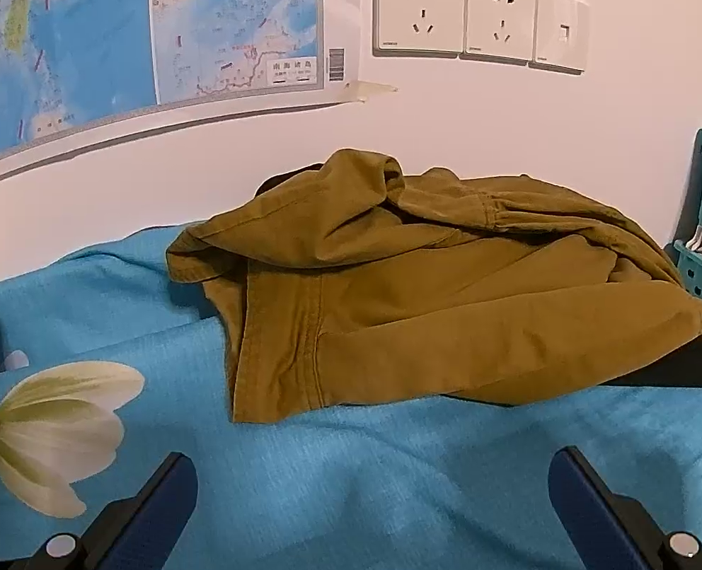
From where the camera stands, is the spot at (418,103) or the spot at (97,87) closer? Answer in a sentence. Between the spot at (97,87) and the spot at (418,103), the nearer to the camera turns out to be the spot at (97,87).
From where the camera stands, is the spot at (151,99) or the spot at (649,160) closer? Answer in a sentence. Between the spot at (649,160) and the spot at (151,99), the nearer to the camera turns out to be the spot at (151,99).
From where the camera stands, is the spot at (180,38) or the spot at (663,134) closer? Answer in a sentence. Between the spot at (663,134) and the spot at (180,38), the nearer to the camera turns out to be the spot at (180,38).
How far back from the lens is the spot at (152,120)? Answer in a sentence. Along the camera's viewing axis, the spot at (152,120) is 338 millimetres out.
